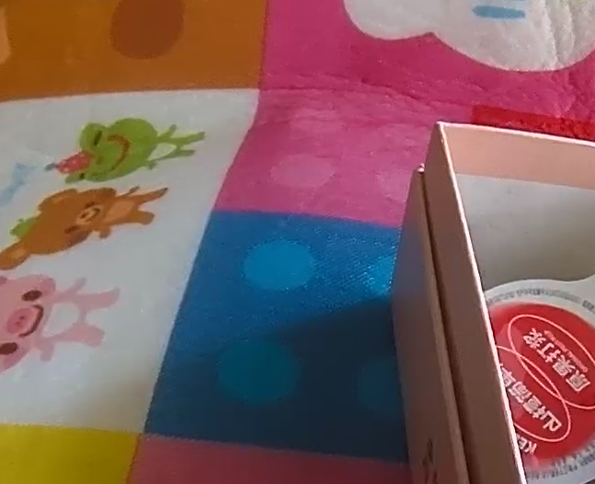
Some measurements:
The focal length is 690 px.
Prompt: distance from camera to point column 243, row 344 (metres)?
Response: 0.207 m

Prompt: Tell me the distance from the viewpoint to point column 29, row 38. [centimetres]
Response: 32.7 cm

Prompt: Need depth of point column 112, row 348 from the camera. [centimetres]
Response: 21.1 cm

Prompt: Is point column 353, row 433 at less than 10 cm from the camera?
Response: no

